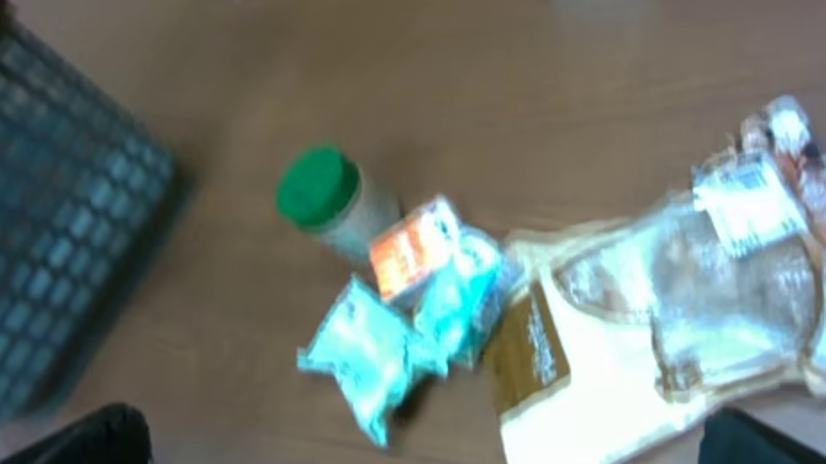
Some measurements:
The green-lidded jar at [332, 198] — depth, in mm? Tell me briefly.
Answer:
The range from the camera to the green-lidded jar at [332, 198] is 421 mm.
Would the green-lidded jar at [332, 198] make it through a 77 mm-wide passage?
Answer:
Yes.
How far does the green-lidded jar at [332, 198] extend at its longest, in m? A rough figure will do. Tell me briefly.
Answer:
The length of the green-lidded jar at [332, 198] is about 0.09 m.
